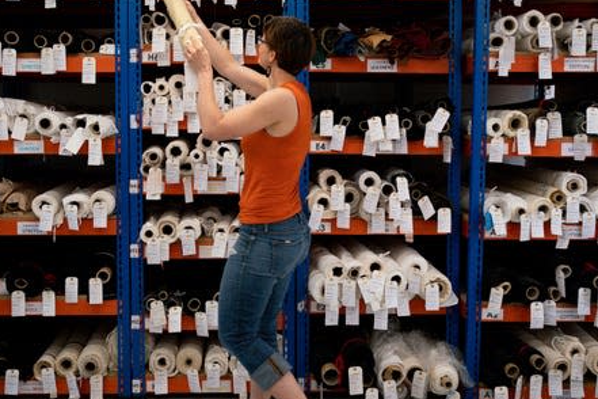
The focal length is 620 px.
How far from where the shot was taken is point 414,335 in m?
3.78

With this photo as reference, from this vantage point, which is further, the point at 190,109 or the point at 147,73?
the point at 147,73

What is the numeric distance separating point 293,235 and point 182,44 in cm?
91

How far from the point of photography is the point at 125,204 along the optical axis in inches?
135

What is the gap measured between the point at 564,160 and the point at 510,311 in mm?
1295

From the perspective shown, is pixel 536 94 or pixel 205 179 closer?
pixel 205 179

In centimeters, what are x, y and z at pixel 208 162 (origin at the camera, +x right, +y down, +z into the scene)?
(-50, -20, 335)

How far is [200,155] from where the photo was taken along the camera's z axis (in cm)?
333

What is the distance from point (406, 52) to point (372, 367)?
1738 mm

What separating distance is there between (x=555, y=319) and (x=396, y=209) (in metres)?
1.07

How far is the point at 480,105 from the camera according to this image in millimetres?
3432

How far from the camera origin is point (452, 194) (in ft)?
11.7

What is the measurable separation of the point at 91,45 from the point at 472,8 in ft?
7.19

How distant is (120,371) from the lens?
11.6 ft

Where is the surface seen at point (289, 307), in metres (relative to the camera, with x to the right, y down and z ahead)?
(-0.06, 0.61, 3.54)

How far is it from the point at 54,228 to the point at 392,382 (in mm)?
2014

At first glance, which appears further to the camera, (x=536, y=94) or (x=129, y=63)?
(x=536, y=94)

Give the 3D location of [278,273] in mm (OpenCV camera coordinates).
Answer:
(-86, 309, 2600)

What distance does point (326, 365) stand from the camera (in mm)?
3467

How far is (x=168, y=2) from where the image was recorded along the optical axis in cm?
263

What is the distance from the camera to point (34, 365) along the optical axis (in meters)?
3.46
